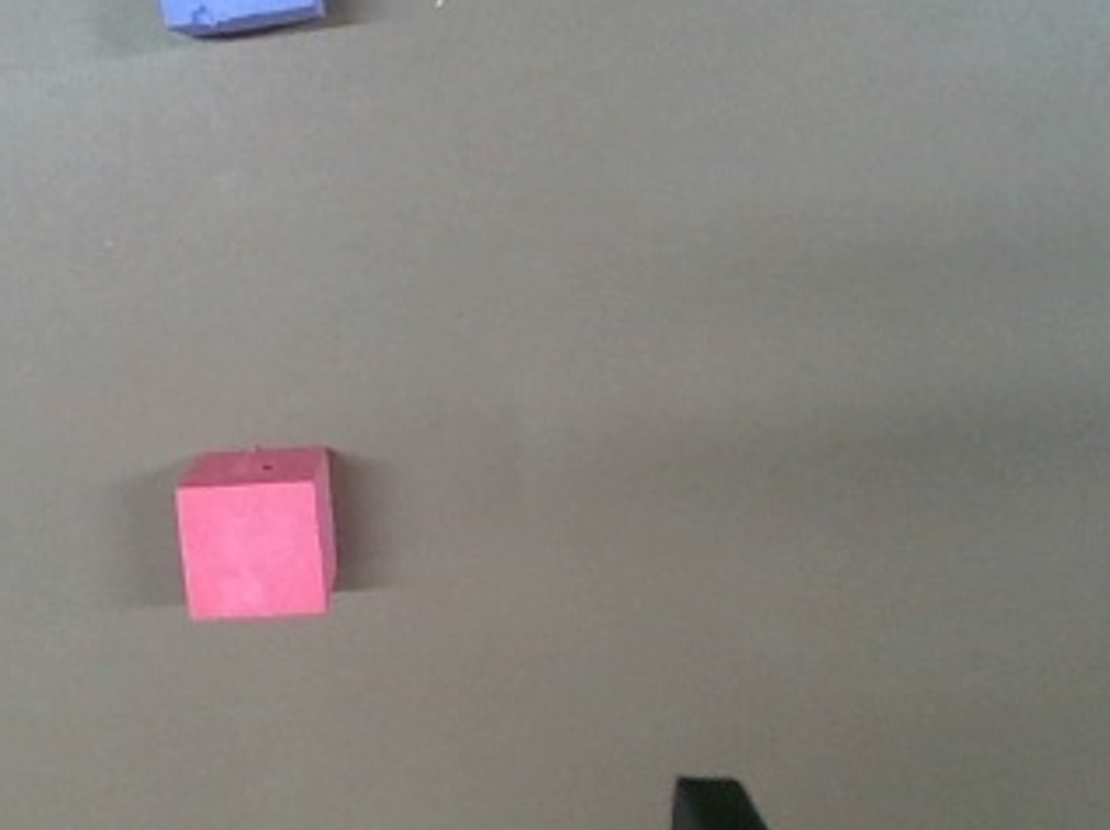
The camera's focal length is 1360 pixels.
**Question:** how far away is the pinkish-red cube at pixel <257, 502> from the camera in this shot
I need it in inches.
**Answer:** 22in

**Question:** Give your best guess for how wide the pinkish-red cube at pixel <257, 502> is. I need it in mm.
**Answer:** 65mm

